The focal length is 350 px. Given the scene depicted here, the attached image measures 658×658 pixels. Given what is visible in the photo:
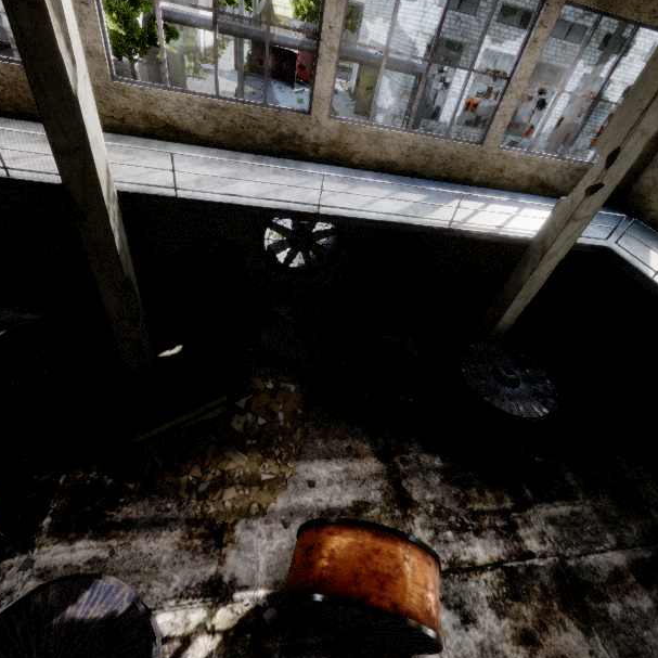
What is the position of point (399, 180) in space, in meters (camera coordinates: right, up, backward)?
(1.65, 3.47, -8.04)

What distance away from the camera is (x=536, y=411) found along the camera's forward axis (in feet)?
22.0

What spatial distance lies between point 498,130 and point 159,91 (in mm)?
7215

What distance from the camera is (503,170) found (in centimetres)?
855

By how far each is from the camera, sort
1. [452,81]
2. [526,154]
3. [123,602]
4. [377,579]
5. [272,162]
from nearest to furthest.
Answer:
1. [377,579]
2. [123,602]
3. [272,162]
4. [526,154]
5. [452,81]

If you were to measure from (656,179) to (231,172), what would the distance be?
10487mm

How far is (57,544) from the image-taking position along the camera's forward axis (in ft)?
17.6

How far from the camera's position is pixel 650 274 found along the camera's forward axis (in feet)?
22.1

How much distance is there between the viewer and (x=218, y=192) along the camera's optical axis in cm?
561

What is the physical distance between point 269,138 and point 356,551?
763cm

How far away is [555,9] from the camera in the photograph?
645cm

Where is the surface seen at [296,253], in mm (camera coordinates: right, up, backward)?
(-884, 2075, -9436)

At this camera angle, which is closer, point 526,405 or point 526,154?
point 526,405

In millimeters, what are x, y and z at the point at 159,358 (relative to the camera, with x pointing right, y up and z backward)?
(-3966, -682, -8172)

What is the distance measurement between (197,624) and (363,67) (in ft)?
119

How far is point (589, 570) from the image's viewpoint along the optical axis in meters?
6.48

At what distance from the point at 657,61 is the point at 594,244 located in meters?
3.37

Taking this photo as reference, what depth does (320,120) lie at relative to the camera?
726cm

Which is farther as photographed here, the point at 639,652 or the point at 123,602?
the point at 639,652

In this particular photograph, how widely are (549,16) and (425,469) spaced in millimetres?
9229

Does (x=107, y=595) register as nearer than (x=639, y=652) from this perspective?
Yes

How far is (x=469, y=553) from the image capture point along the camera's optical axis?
6.33 metres

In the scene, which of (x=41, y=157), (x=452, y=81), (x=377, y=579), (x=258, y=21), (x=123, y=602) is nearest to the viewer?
(x=377, y=579)
